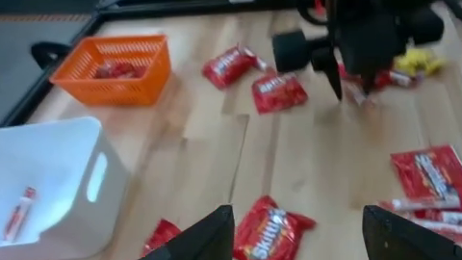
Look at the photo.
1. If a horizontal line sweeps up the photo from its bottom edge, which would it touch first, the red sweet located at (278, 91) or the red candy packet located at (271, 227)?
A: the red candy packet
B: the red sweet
A
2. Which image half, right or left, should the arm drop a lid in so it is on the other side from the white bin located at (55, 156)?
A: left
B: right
B
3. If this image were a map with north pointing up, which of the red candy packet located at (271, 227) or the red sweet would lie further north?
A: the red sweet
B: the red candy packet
A
